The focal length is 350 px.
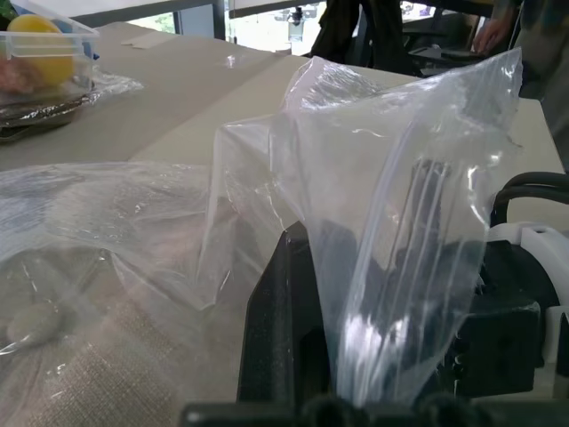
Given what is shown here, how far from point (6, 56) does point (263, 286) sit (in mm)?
319

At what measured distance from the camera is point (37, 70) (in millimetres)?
293

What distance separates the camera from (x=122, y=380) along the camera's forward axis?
0.129 m

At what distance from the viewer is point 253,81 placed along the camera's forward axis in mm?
466

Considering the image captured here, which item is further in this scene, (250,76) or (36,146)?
(250,76)

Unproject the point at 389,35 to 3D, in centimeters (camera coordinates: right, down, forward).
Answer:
(31.2, -53.2, 102.4)

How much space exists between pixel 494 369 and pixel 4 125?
14.20 inches

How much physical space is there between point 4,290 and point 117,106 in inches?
10.95

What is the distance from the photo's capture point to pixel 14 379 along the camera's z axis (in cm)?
13.3

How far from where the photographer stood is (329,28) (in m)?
1.022

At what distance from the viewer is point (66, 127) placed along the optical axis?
32.7 centimetres

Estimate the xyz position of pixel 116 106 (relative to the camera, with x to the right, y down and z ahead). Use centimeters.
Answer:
(-18.1, -11.7, 37.2)

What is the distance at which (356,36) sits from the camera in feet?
3.478

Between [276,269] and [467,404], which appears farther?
[276,269]

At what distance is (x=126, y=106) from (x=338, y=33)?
84.5 cm

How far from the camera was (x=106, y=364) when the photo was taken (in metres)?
0.131

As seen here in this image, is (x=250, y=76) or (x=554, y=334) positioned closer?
(x=554, y=334)
